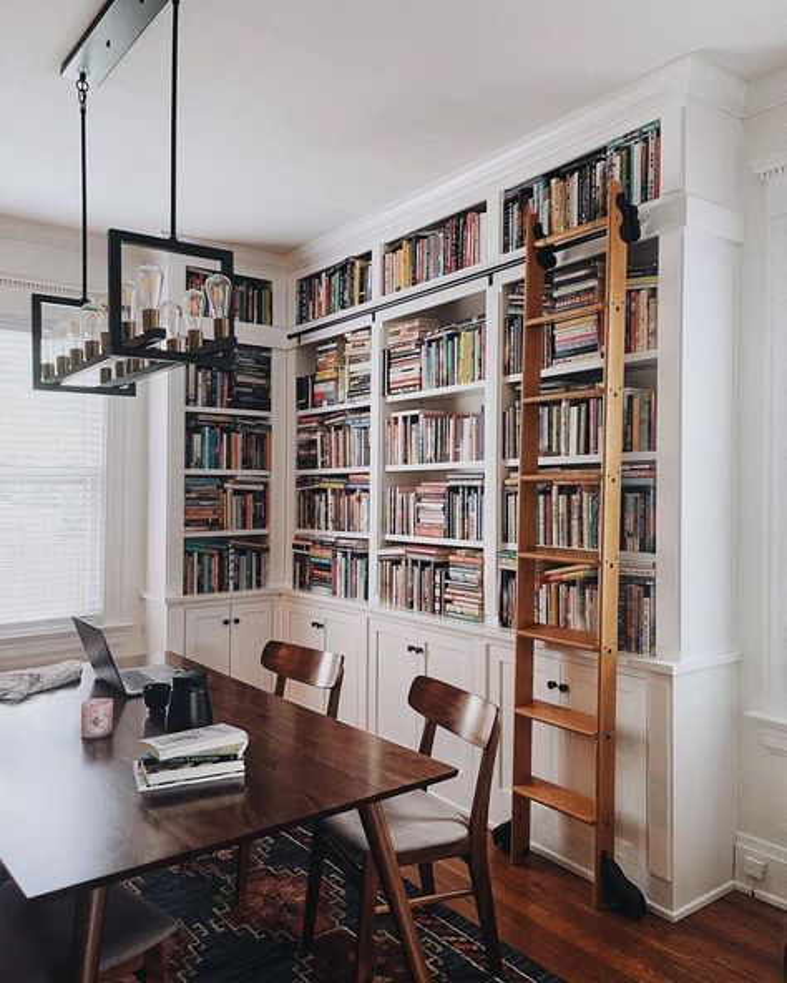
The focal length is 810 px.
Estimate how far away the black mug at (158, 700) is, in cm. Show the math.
Edges: (156, 681), (156, 714)
Physical span ≈ 9.6 cm
Apparent span = 714 − 681 = 33 px
Depth = focal length × physical span ÷ apparent span = 810 × 9.6 ÷ 33 = 235.6 cm
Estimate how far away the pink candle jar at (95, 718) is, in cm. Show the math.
Edges: (96, 697), (96, 740)
Physical span ≈ 11.7 cm
Apparent span = 740 − 697 = 43 px
Depth = focal length × physical span ÷ apparent span = 810 × 11.7 ÷ 43 = 220.4 cm
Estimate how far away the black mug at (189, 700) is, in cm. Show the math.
Edges: (190, 670), (190, 730)
Physical span ≈ 16.2 cm
Apparent span = 730 − 670 = 60 px
Depth = focal length × physical span ÷ apparent span = 810 × 16.2 ÷ 60 = 218.7 cm
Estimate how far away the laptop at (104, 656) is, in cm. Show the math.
Edges: (72, 618), (175, 673)
Physical span ≈ 38.7 cm
Apparent span = √((175 − 72)² + (673 − 618)²) = 117 px
Depth = focal length × physical span ÷ apparent span = 810 × 38.7 ÷ 117 = 267.9 cm
